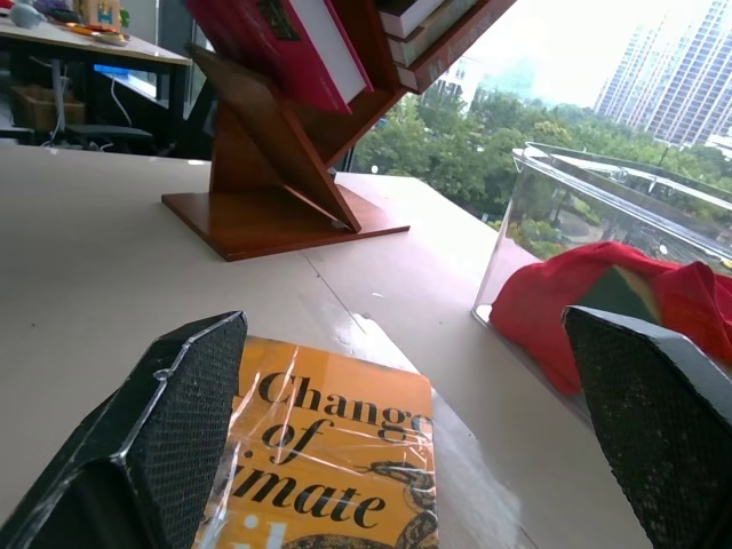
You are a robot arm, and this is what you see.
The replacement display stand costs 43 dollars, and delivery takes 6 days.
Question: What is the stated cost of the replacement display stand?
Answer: 43 dollars

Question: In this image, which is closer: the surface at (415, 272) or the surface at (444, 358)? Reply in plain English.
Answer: The surface at (444, 358) is the nearer one.

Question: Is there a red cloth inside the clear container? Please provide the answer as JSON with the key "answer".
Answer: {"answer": "yes"}

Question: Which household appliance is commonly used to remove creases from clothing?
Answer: An iron

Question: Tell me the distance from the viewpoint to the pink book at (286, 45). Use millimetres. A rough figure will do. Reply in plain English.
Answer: Around 370 mm.

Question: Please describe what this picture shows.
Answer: A black two-fingered gripper is positioned over a pale tabletop holding an orange book, a wooden bookshelf with several books, and a clear container with a red cloth, beside a window overlooking trees and tall buildings.

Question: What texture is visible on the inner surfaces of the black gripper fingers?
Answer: The inner surfaces have a fine, bumpy, grid-like texture.

